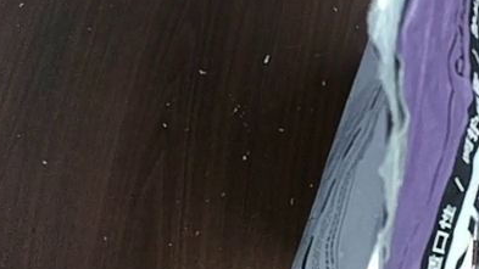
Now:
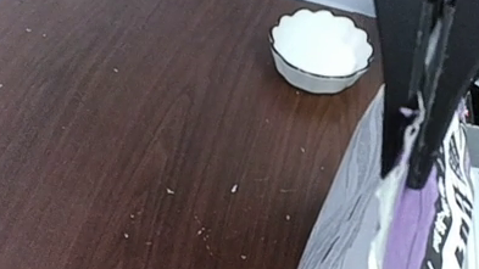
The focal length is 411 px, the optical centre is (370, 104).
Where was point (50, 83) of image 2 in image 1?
out of view
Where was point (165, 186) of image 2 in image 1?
[197, 68]
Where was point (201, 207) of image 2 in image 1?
[235, 83]
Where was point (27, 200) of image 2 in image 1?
[66, 110]
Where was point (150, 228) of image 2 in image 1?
[187, 113]
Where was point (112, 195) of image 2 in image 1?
[146, 86]
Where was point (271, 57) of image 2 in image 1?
out of view
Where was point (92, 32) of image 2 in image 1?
out of view
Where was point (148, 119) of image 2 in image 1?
[172, 1]
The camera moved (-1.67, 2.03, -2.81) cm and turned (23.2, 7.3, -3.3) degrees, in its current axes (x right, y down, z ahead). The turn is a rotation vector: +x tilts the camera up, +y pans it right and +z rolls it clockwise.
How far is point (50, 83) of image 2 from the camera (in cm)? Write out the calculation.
Match in image 1: out of view, so can't triangulate
Estimated depth ~ 41.6 cm
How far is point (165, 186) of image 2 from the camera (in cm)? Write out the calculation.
Match in image 1: (197, 68)
Lens distortion: too large to triangulate
Estimated depth ~ 38.5 cm
